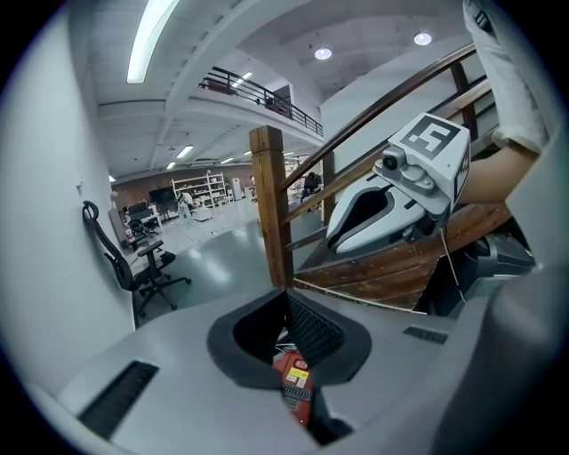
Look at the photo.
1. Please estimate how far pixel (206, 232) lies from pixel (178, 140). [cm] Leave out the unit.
286.0
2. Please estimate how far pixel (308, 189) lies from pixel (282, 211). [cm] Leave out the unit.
298.7
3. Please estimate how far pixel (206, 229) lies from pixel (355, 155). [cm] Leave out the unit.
397.9
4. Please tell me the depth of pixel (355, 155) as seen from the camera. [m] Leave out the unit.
1.647
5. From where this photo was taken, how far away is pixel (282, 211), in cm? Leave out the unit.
88.0
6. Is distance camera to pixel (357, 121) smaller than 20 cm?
Nope
